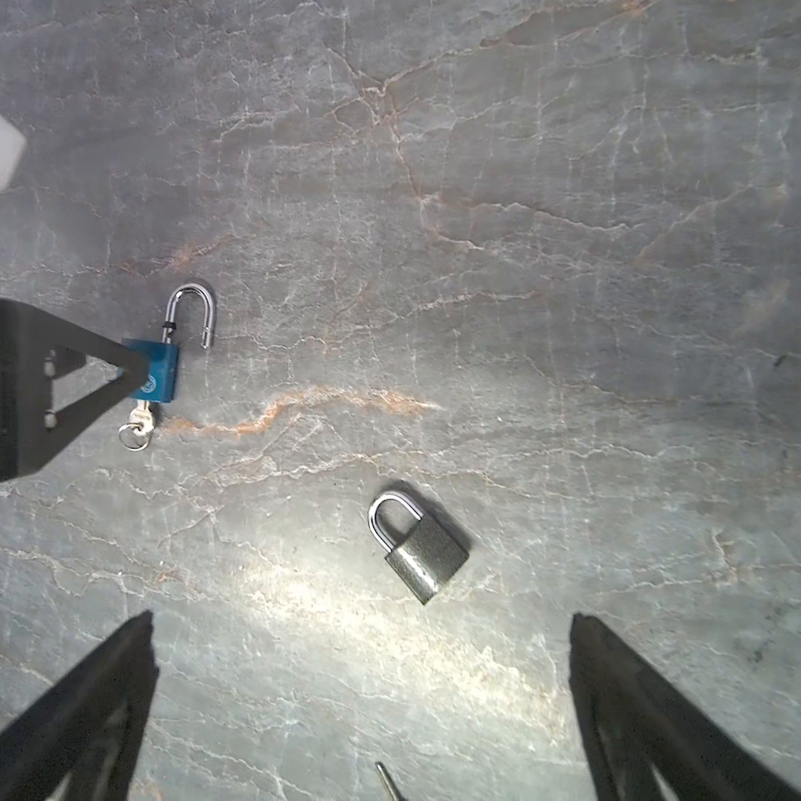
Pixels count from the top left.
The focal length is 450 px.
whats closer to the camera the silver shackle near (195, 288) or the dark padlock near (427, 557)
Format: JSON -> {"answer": "dark padlock"}
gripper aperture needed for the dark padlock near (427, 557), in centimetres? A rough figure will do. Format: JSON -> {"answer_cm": 3}
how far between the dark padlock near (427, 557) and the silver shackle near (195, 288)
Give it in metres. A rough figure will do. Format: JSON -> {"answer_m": 0.20}
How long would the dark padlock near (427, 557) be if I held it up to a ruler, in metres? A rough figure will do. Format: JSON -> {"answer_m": 0.05}
